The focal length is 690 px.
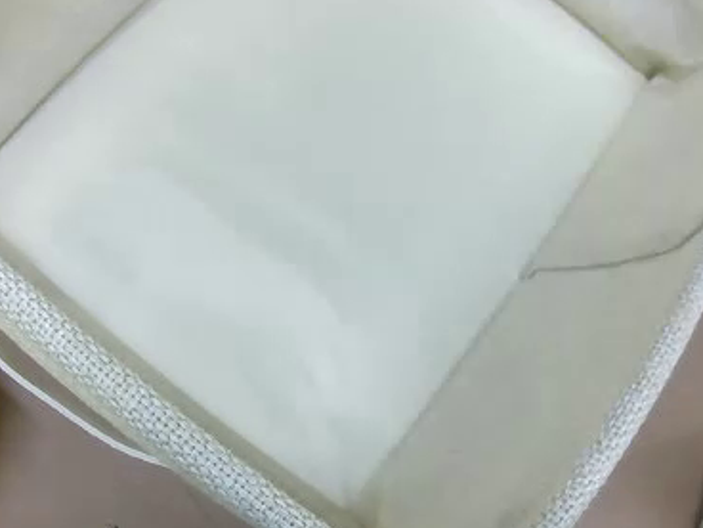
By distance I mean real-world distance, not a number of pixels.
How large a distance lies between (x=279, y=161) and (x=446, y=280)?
0.265 feet

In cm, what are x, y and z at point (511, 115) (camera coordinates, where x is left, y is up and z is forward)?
(-7.1, 6.6, 29.9)

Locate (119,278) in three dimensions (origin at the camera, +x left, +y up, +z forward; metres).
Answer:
(0.087, -0.004, 0.250)

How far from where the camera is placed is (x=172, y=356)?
24.5 cm

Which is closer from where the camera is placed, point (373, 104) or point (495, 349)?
point (495, 349)

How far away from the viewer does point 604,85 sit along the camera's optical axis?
0.31 metres

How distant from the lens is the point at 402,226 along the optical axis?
275 mm

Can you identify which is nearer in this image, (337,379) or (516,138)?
(337,379)

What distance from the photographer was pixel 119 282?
24.9 cm

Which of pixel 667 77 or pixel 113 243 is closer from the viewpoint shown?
pixel 113 243

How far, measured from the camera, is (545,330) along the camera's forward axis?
21.8 cm

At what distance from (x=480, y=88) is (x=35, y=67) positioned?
7.37 inches

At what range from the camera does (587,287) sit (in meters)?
0.21

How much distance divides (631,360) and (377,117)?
0.584 feet

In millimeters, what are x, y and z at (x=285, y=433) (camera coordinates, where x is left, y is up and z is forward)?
(24, -61, 245)

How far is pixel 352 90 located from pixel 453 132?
46 mm

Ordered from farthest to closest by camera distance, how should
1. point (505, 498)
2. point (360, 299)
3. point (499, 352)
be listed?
point (360, 299) > point (499, 352) > point (505, 498)

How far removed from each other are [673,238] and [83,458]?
0.21 m

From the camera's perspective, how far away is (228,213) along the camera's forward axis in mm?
264

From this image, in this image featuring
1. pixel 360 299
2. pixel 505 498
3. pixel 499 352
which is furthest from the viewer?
pixel 360 299

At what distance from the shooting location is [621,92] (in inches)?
12.37

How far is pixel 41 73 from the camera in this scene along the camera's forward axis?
0.25 m

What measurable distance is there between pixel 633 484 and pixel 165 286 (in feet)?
0.68
